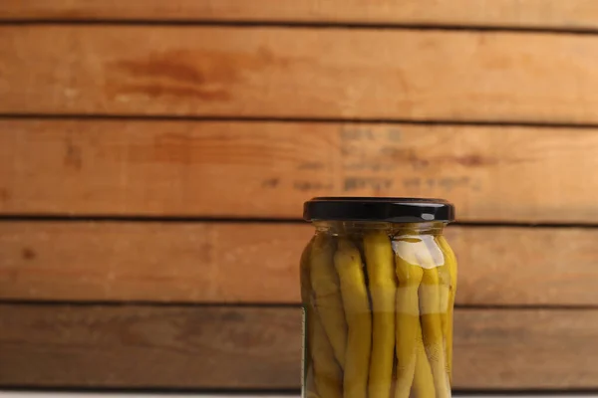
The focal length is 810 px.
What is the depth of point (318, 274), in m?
0.37
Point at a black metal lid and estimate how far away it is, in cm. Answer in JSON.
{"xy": [379, 209], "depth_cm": 35.3}
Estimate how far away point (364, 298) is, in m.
0.36
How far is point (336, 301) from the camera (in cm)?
36.2
